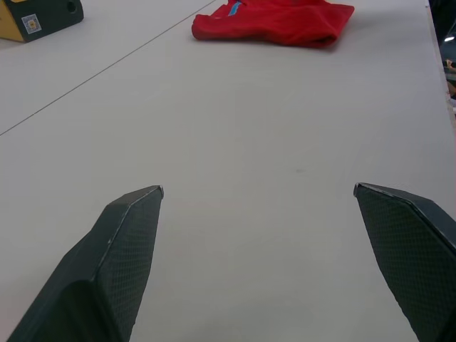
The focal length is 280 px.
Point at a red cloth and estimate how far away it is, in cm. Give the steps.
Location: (304, 25)
Endpoints: (193, 23), (345, 23)
Size in the image = 345 - 193 = 152 px
Real size ~ 22.2 cm
Depth = focal length * real size / size in the image = 280 * 22.2 / 152 = 40.9 cm
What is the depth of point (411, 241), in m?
0.070
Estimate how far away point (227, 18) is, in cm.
43.8
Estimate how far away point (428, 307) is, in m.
0.065
